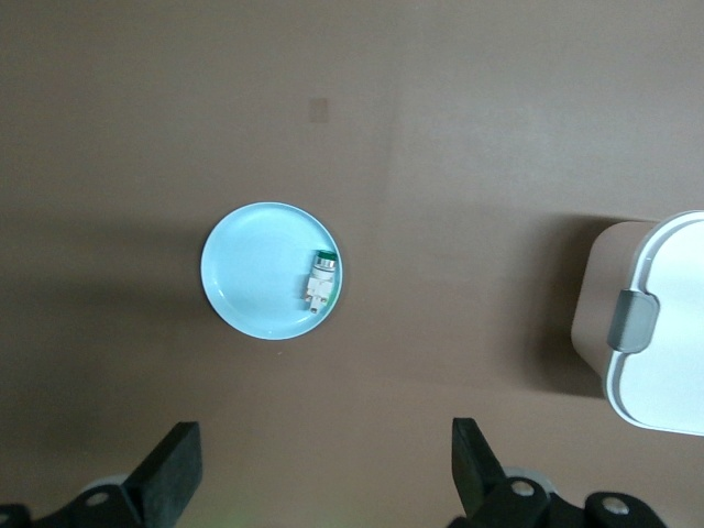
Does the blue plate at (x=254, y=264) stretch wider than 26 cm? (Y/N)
N

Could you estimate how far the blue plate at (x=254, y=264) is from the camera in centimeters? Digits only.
57.3

